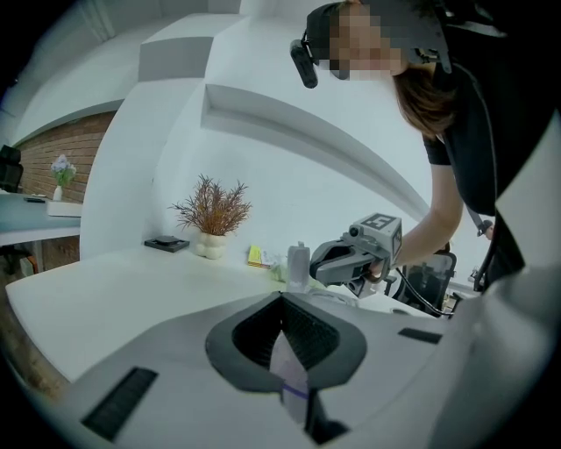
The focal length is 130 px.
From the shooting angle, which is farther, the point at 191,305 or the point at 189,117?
the point at 189,117

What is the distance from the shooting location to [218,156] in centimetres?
55.1

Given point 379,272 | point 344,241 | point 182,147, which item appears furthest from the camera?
point 182,147

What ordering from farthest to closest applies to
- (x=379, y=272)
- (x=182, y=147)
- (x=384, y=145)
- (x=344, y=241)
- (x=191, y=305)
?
(x=384, y=145) > (x=182, y=147) > (x=344, y=241) > (x=379, y=272) > (x=191, y=305)

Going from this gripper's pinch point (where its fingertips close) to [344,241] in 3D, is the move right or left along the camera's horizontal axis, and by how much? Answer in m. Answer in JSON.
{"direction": "right", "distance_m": 0.117}

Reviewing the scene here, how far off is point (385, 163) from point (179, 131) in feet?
3.678

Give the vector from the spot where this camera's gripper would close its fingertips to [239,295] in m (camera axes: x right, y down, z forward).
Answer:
(-0.089, 0.086, 0.129)

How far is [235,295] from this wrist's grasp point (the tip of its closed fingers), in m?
0.181

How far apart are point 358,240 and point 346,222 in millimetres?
634

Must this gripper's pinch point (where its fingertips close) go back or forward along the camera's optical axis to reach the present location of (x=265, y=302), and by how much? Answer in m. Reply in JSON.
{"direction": "back", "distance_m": 0.019}

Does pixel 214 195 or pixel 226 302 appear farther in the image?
pixel 214 195

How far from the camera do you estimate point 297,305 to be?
85 millimetres

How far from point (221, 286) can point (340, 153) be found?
911mm

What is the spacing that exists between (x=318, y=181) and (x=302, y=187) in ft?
0.355

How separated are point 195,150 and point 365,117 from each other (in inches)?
39.28

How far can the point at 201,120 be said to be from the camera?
490mm

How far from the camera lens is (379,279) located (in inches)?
7.48

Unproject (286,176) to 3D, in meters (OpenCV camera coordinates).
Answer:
(0.028, -0.252, 0.654)

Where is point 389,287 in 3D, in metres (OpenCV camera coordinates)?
(0.765, 0.431, 0.727)

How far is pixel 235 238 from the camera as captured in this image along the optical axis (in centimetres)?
60.4

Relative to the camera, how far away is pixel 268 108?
0.514 metres

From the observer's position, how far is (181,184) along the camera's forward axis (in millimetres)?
501

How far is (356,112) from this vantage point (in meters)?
0.583

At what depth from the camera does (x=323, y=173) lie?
71.2 centimetres

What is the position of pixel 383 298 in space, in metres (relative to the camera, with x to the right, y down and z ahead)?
(0.300, 0.213, 0.301)

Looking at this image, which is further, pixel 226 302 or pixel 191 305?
pixel 226 302

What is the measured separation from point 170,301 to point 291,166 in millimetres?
699
